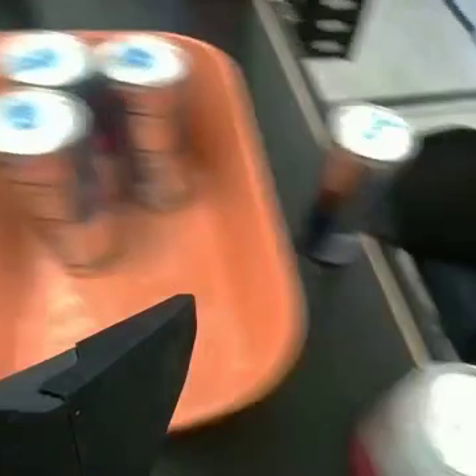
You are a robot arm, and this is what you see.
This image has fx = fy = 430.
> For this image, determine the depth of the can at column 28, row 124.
9.0 inches from the camera.
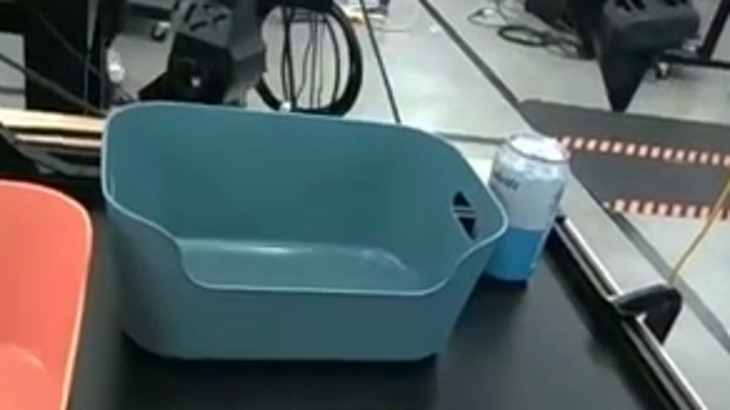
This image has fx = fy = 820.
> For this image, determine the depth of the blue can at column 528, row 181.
26.7 inches from the camera.
